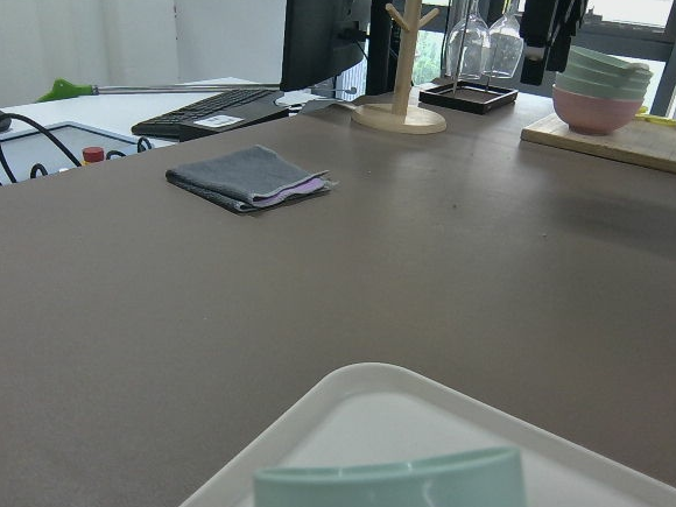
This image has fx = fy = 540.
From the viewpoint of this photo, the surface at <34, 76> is 2377 mm away.
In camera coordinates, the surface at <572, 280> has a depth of 421 mm.
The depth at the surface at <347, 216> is 503 mm.
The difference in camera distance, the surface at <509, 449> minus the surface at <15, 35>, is -2013 mm.
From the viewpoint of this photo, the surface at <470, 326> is 351 mm away.
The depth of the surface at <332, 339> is 329 mm.
